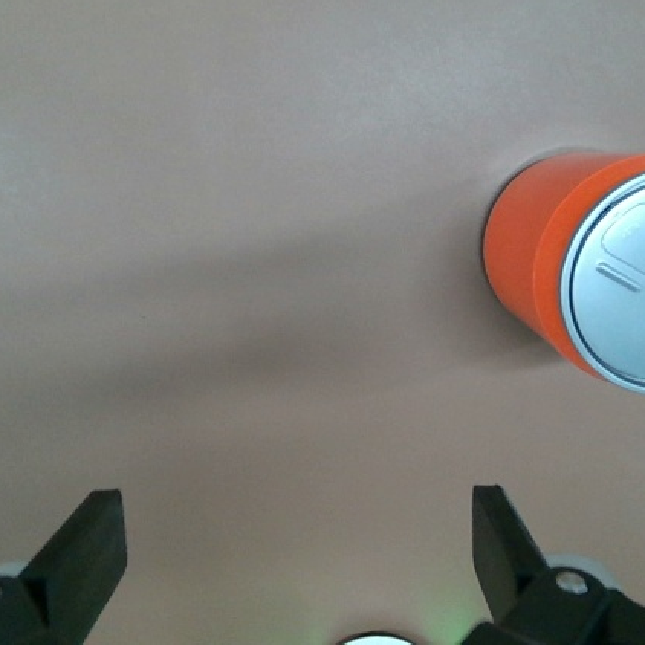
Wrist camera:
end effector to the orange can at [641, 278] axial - 246 mm
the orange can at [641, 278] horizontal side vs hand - Right
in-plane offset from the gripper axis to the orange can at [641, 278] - 222 mm right, 32 mm up
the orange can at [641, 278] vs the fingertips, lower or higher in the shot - Higher
